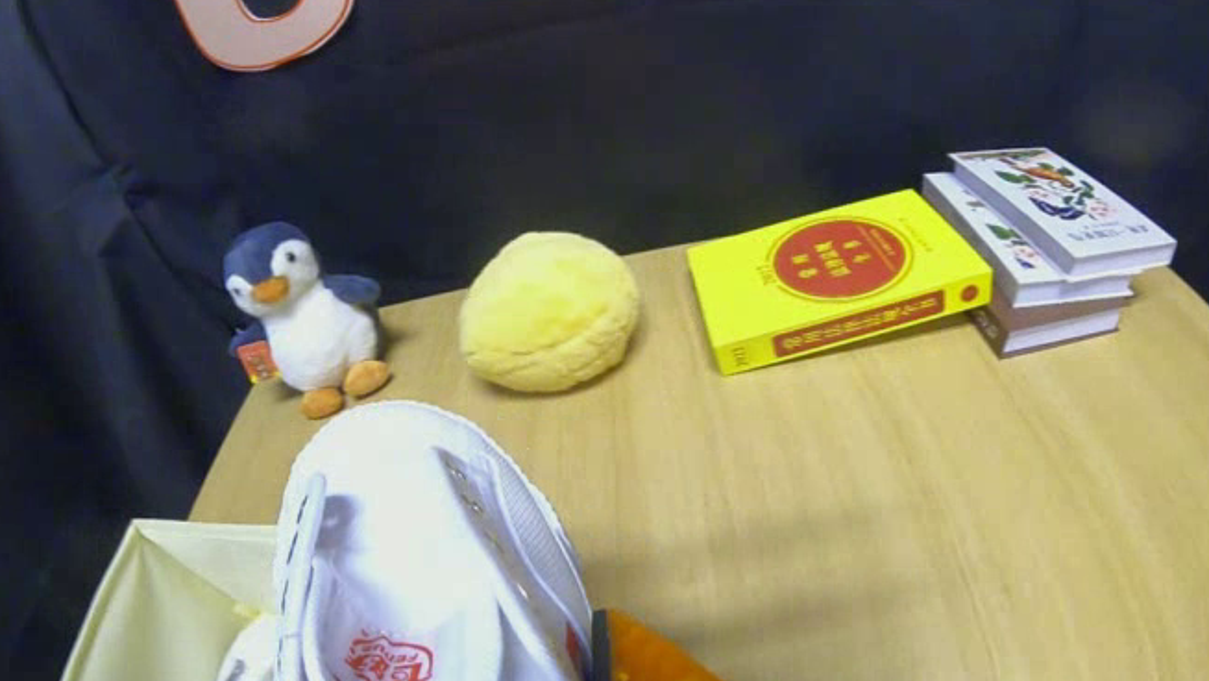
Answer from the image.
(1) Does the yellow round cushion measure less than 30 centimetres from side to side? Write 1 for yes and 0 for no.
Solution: 1
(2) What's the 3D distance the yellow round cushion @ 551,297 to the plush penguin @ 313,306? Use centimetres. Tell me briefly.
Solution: Looks like 25.7 centimetres.
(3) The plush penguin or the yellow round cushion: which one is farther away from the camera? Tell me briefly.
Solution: The plush penguin, I'd say.
